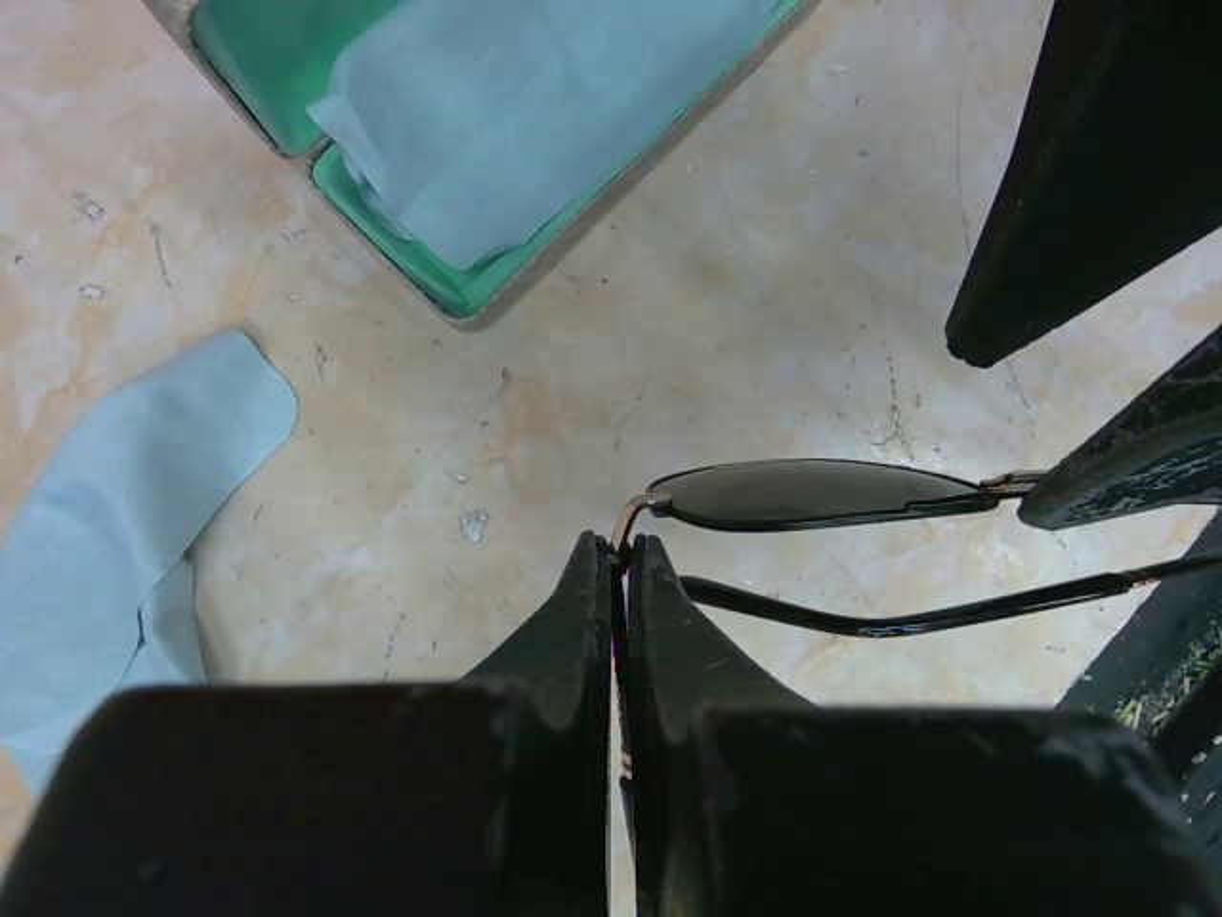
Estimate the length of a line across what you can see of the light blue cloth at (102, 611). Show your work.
Real size ≈ 13.0 cm
Opposite edges: (39, 789), (198, 345)
Size in pixels = √((198 − 39)² + (789 − 345)²) = 472 px
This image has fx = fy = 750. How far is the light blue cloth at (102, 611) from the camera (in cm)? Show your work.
Distance from the camera = focal length × real size / size in pixels = 750 × 13.0 / 472 = 20.7 cm
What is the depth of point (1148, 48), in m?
0.09
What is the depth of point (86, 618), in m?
0.20
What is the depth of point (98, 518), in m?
0.19
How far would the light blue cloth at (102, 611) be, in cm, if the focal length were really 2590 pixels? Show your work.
Distance from the camera = focal length × real size / size in pixels = 2590 × 13.0 / 472 = 71.3 cm
